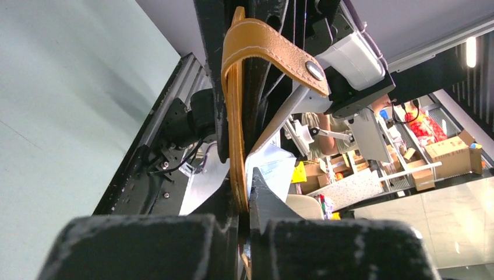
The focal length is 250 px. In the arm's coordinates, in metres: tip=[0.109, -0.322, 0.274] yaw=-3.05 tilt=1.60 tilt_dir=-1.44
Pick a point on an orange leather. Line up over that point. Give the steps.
Orange leather: pixel (236, 116)
Spot straight below the gripper: (22, 256)
Error right in the image ≈ -0.051 m, ignoring height (the point only appears right of the landing spot because of the viewpoint)
Error up in the image ≈ -0.015 m, ignoring height (the point only appears above the landing spot because of the viewpoint)
Image right, in the arm's axes = (cos(yaw), sin(yaw)) = (cos(-3.05), sin(-3.05)) = (-0.996, -0.091)
Image up, in the arm's axes = (-sin(yaw), cos(yaw)) = (0.091, -0.996)
Move = error right · image right + error up · image up = -0.051 · (-0.996, -0.091) + (-0.015) · (0.091, -0.996) = (0.049, 0.020) m
Target = tip + move = (0.109, -0.322) + (0.049, 0.020) = (0.158, -0.302) m
Length of the move = √(0.049² + 0.020²) = 0.053 m
Lined up already (within 0.02 m)? 0.053 ≥ 0.02, so no
